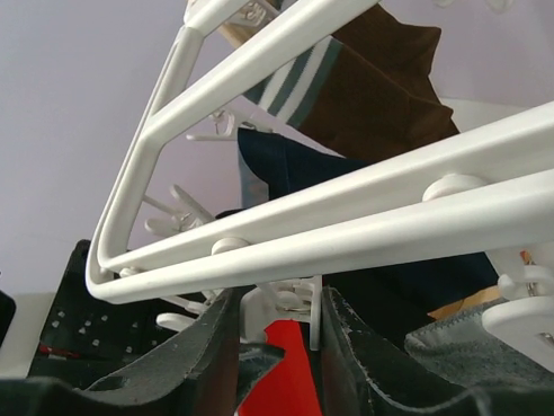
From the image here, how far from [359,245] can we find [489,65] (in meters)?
0.68

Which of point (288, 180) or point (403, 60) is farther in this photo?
point (403, 60)

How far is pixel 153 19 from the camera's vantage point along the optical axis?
0.68 meters

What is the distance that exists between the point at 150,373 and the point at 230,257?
0.06 m

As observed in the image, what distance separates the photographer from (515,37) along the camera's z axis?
574 millimetres

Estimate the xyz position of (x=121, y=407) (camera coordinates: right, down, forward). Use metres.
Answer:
(-0.015, 0.019, 0.041)

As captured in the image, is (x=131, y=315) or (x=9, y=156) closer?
(x=131, y=315)

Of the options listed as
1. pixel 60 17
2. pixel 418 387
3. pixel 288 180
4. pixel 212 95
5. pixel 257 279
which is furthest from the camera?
pixel 60 17

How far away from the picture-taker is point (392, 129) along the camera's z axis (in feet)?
1.37

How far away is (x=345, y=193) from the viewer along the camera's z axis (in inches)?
4.16

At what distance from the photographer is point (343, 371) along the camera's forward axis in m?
0.08

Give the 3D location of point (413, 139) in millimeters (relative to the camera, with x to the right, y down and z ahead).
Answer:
(134, -67, 433)

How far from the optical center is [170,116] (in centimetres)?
24.6

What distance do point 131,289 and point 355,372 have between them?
0.13m

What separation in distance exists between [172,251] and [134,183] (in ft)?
0.31

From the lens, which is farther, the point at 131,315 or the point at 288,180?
the point at 288,180

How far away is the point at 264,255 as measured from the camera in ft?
0.39

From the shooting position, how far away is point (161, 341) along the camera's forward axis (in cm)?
25.2

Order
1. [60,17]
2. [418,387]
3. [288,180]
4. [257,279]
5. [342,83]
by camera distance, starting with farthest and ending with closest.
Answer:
[60,17] > [342,83] > [288,180] > [257,279] > [418,387]

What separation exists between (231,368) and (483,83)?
73.8 cm

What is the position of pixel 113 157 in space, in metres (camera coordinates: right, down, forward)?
(-0.262, -0.080, 0.720)

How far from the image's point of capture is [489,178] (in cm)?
8.3

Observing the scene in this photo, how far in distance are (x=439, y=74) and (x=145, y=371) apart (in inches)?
32.01
